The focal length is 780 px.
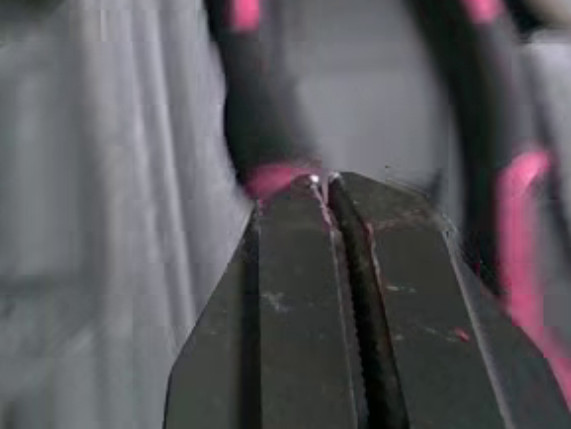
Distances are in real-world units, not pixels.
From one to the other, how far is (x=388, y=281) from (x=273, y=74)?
7.3 cm

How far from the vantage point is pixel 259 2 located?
0.14 metres

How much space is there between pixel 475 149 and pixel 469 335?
73 millimetres

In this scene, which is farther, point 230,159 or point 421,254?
point 230,159

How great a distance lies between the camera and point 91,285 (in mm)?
112

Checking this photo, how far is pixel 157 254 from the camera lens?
11.4 centimetres

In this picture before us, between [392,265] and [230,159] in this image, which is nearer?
[392,265]

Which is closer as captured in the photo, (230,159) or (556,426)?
(556,426)

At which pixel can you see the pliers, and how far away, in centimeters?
(475,117), 13.6 centimeters

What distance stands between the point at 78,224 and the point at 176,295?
0.067ft

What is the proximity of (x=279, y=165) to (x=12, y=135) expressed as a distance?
1.79 inches

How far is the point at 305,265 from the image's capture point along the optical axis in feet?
0.24

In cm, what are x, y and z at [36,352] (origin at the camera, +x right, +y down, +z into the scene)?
(-3.5, 1.9, 11.2)

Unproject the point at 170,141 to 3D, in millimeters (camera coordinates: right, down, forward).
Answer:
(-19, -12, 126)

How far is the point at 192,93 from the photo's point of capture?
13.0 cm

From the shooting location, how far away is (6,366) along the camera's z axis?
0.364ft

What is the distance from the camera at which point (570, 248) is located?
12.9 cm

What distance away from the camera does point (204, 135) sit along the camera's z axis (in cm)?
12.6
